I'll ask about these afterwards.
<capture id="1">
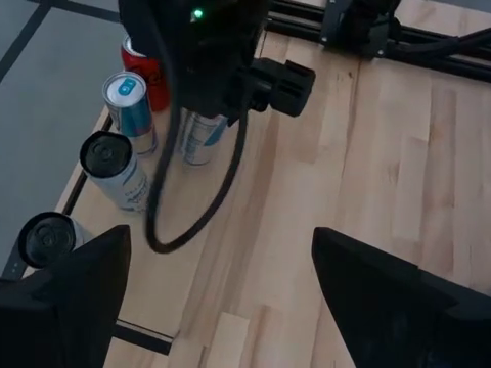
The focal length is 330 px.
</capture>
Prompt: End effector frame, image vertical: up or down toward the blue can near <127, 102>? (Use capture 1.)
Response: up

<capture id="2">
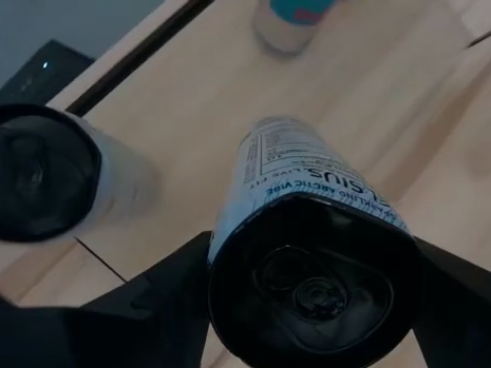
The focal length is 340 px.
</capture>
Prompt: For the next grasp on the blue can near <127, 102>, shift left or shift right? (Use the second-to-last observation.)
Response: left

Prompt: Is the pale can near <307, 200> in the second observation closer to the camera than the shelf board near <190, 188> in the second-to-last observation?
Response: yep

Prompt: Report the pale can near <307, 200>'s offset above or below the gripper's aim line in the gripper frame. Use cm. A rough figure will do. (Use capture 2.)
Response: up 3 centimetres

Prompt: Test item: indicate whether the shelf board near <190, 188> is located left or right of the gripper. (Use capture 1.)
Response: left

